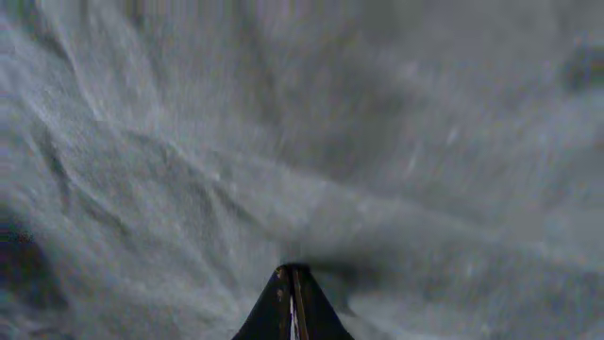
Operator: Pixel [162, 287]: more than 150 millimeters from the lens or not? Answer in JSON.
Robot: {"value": false}
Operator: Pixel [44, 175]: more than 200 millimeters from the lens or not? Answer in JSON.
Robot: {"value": false}
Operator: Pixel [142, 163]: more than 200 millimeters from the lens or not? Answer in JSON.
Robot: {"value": false}
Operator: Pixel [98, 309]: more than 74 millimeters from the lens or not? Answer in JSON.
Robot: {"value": true}
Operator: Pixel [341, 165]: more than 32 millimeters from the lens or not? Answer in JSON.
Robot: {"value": true}
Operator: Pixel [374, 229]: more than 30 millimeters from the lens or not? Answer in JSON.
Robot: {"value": true}
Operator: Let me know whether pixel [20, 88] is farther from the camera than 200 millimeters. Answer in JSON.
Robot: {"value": false}
